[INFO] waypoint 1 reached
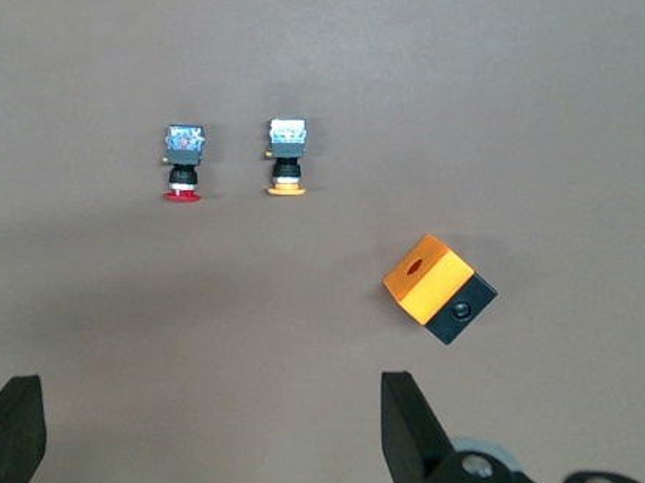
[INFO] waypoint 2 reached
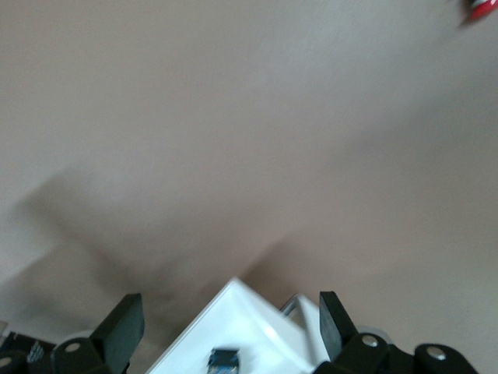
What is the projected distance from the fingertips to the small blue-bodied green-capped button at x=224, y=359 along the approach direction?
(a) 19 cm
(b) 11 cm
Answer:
(a) 19 cm
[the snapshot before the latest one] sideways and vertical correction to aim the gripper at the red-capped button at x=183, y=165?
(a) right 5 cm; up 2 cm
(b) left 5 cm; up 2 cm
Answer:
(b) left 5 cm; up 2 cm
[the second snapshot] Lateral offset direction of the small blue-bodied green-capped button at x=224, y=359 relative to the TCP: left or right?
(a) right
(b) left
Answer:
(b) left
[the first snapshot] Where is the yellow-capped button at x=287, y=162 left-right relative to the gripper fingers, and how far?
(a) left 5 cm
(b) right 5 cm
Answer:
(b) right 5 cm
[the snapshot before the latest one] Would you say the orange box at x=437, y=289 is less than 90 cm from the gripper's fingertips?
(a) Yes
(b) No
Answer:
(a) Yes
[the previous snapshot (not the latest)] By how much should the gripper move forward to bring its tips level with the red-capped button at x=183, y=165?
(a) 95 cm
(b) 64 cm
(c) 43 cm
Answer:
(c) 43 cm
